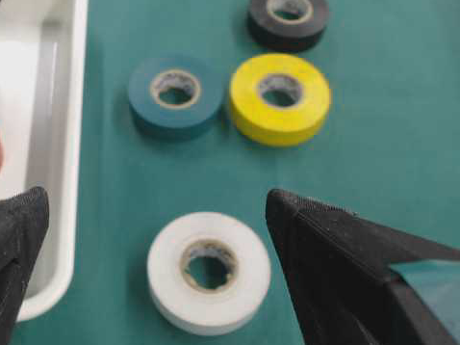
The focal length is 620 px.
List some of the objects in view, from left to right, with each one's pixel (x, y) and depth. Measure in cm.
- white tape roll: [194, 308], 37.5 cm
- yellow tape roll: [267, 123], 45.0 cm

